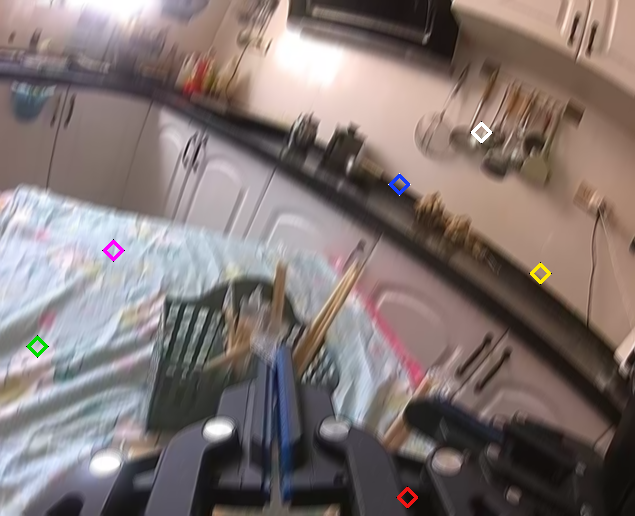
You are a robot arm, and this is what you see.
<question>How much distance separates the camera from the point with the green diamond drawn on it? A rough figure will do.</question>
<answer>30 cm</answer>
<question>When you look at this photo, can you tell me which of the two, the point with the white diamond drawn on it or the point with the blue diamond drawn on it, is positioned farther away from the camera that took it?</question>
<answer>the point with the blue diamond drawn on it</answer>
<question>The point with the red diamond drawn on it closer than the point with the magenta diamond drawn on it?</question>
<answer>yes</answer>
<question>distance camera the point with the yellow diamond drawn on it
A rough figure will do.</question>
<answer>114 cm</answer>
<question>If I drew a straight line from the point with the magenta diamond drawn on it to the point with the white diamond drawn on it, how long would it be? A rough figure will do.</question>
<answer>128 cm</answer>
